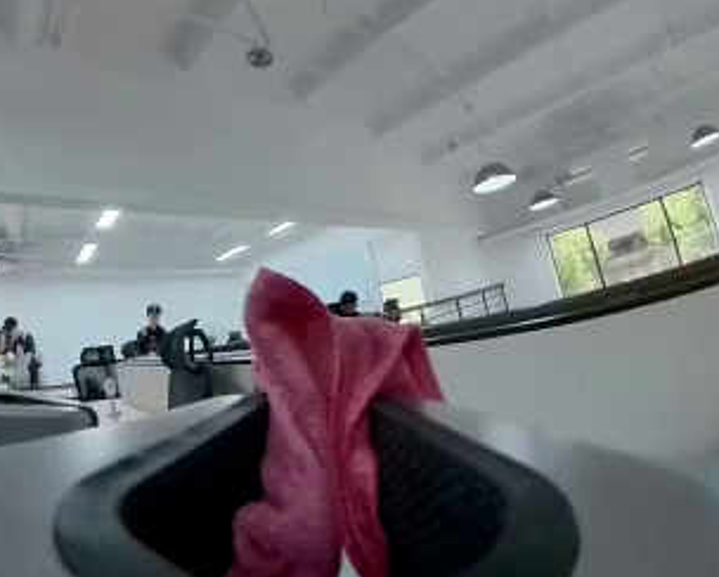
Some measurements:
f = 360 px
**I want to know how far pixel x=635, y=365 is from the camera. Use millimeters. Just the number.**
465

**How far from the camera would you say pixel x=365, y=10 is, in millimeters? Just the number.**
2727

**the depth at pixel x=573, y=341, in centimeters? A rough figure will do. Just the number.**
52

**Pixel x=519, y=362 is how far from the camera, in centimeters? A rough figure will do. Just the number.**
57

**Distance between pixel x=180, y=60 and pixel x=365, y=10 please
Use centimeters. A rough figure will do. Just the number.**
182

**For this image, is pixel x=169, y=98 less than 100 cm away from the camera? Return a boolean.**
false

